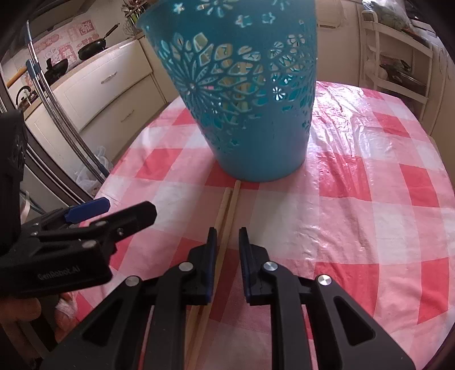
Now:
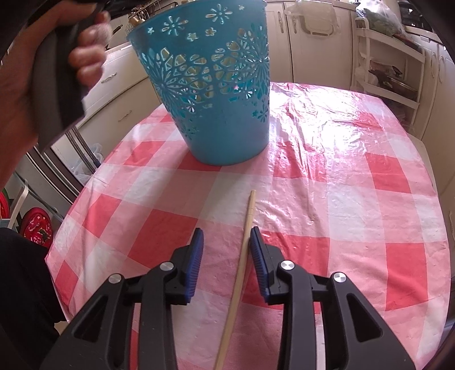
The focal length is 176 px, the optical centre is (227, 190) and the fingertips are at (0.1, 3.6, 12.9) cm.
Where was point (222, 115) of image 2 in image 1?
[271, 128]
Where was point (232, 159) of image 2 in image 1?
[272, 174]
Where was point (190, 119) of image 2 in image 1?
[229, 131]
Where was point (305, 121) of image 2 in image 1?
[339, 126]
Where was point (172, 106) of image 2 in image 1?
[203, 114]
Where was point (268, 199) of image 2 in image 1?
[318, 224]
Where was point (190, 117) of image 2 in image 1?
[229, 128]
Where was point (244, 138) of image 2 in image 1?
[289, 152]
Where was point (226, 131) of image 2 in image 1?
[272, 146]
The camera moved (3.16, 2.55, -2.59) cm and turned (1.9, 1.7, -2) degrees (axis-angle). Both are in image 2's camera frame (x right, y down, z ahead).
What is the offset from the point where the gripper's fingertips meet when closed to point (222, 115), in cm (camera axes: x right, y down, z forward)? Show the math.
In image 1: (271, 128)
Lens distortion: small
Without the rotation = (271, 128) rotated by (-1.9, -1.7, 2) degrees = (267, 136)
Parallax in x = 267 - 222 = 45 px
Pixels from centre = 267 - 227 = 40 px
Depth = (focal length × move right - pixels from centre × move ahead) / parallax = (176 × 3.16 - 40 × (-2.59)) / 45 = (556.16 - (-103.6)) / 45 = 659.76 / 45 = 14.7 cm
Right of the camera ≈ -0.5 cm
Down from the camera ≈ -6.7 cm
Offset = (right, down, depth) - fingertips = (-0.5, -6.7, 14.7) - (0.1, 3.6, 12.9) = (-0.6, -10.3, 1.8) cm
Between the fingers? no
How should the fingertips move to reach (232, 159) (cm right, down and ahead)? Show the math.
In image 1: (272, 174)
Lens distortion: small
Without the rotation = (272, 174) rotated by (-1.9, -1.7, 2) degrees = (267, 181)
Parallax in x = 267 - 232 = 35 px
Pixels from centre = 267 - 227 = 40 px
Depth = (focal length × move right - pixels from centre × move ahead) / parallax = (176 × 3.16 - 40 × (-2.59)) / 35 = (556.16 - (-103.6)) / 35 = 659.76 / 35 = 18.9 cm
Right of the camera = (x - centre x) × depth / focal length = (232 - 227) × 18.9 / 176 = 0.5 cm
Down from the camera = (y - centre y) × depth / focal length = (159 - 190) × 18.9 / 176 = -3.3 cm
Offset = (right, down, depth) - fingertips = (0.5, -3.3, 18.9) - (0.1, 3.6, 12.9) = (0.4, -6.9, 6.0) cm
Between the fingers? no
